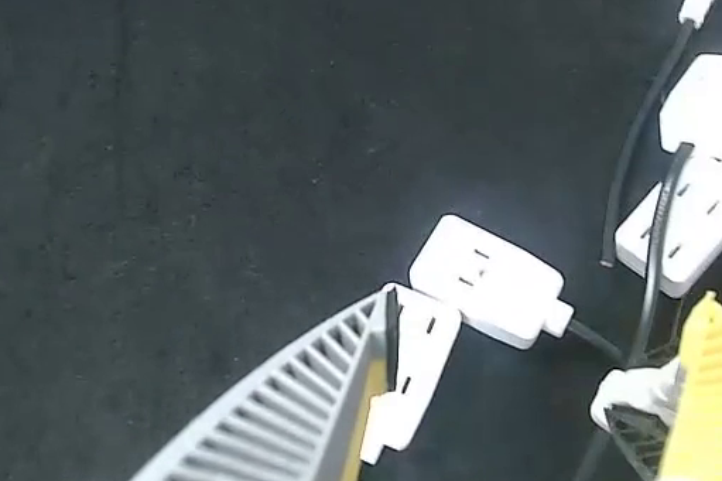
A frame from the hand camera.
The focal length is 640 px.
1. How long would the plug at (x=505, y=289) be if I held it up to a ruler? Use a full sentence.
A ruler laid along the plug at (x=505, y=289) would read about 5.7 centimeters.
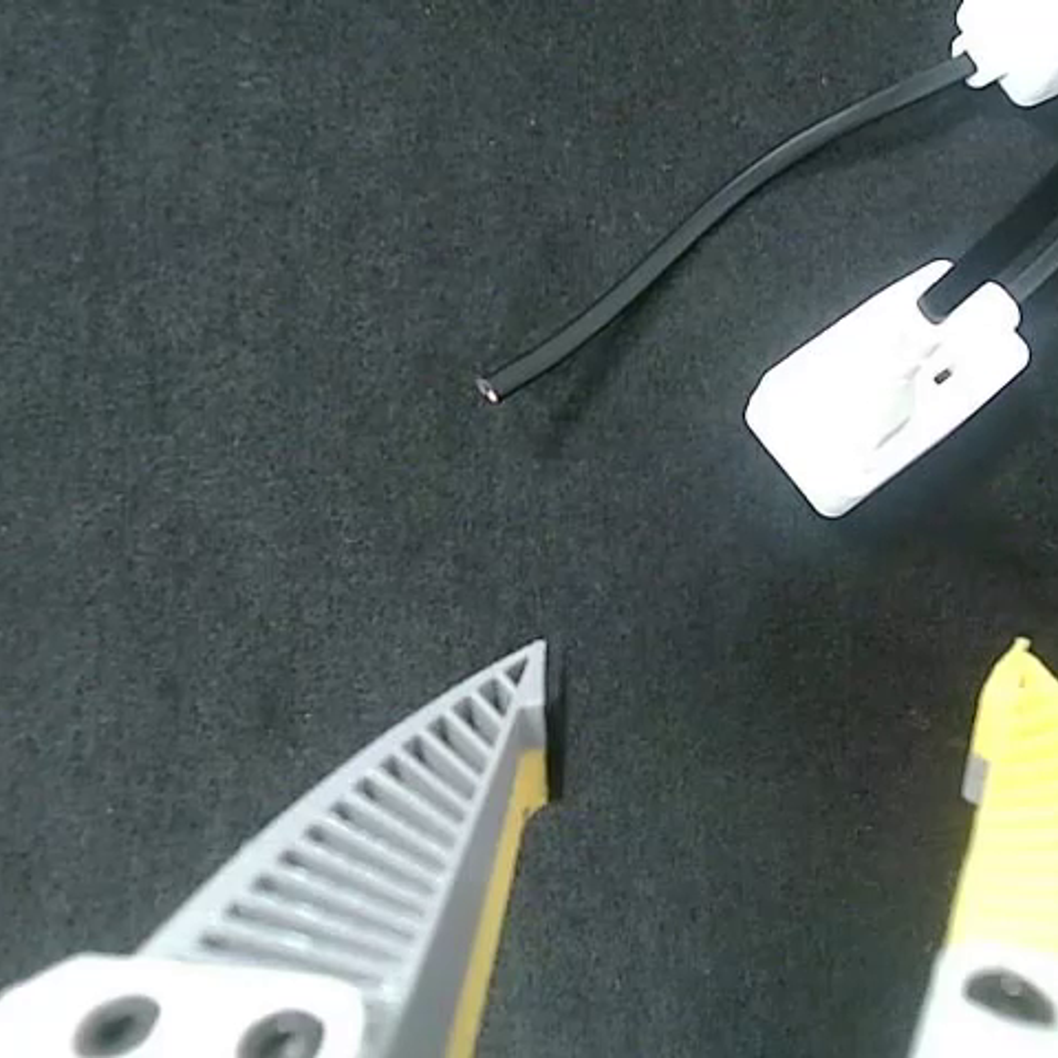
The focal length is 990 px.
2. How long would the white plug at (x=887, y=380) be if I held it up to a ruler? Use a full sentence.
A ruler laid along the white plug at (x=887, y=380) would read about 5.2 centimeters.
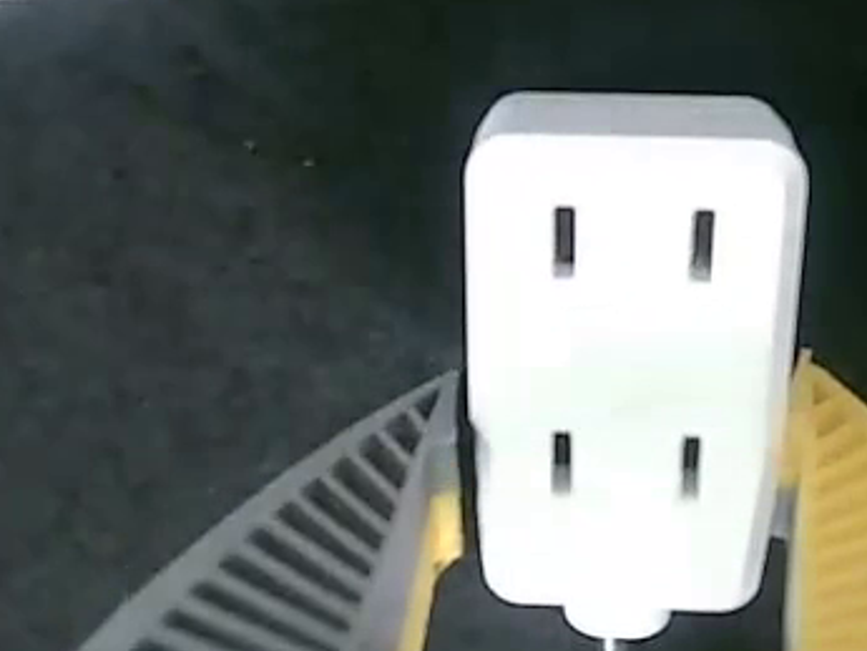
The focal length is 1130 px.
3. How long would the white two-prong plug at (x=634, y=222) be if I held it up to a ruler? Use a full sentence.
A ruler laid along the white two-prong plug at (x=634, y=222) would read about 5.6 centimeters.
